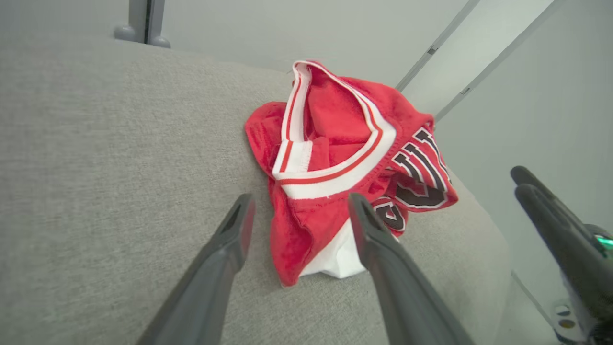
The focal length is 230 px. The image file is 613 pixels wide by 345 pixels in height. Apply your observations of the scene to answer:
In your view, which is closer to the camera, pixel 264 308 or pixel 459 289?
pixel 264 308

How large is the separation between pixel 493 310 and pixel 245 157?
33.9 cm

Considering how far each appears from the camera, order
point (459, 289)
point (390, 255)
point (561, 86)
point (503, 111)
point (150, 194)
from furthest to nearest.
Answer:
point (503, 111) > point (561, 86) > point (459, 289) > point (150, 194) > point (390, 255)

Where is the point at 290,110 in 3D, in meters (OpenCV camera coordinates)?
(-0.013, -0.064, 0.204)

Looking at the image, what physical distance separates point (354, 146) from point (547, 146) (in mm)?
1053

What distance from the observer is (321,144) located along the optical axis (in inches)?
6.45

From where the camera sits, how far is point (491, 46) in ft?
2.932

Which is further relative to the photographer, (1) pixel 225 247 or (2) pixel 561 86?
(2) pixel 561 86

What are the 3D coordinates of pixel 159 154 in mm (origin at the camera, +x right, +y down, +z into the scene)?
(-104, -21, 164)

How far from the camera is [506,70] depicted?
2.854ft

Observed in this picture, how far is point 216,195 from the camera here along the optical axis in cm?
16.5

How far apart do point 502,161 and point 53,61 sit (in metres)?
1.239

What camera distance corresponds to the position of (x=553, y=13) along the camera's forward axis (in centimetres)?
73.9

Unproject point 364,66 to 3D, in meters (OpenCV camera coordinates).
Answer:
(0.212, -0.430, 0.848)

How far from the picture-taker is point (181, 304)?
2.43 inches

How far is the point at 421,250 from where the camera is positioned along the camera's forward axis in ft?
0.856

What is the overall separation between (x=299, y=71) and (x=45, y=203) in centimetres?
19.5

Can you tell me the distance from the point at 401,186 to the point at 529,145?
996mm

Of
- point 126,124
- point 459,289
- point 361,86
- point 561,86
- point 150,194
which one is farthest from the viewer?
point 561,86

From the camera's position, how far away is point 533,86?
81.3cm

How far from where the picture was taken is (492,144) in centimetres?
93.6

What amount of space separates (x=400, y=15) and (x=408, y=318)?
3.062 ft

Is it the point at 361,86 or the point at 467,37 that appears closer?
the point at 361,86
